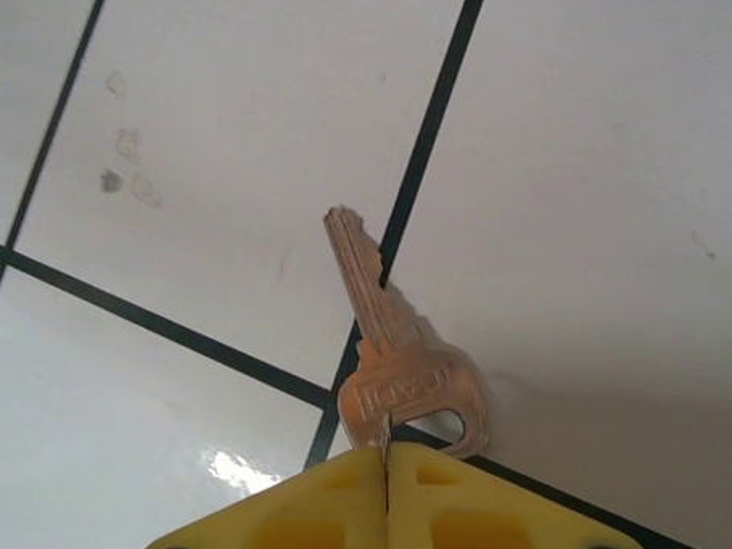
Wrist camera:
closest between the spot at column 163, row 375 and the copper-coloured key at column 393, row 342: The copper-coloured key at column 393, row 342
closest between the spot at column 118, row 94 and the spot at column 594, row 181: The spot at column 594, row 181
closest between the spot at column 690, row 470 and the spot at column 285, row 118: The spot at column 690, row 470
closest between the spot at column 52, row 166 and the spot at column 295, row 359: The spot at column 295, row 359
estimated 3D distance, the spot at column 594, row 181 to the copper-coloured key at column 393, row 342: 4.6 centimeters
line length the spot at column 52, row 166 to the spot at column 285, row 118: 6.7 centimeters
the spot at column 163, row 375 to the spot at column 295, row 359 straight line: 3.3 centimeters
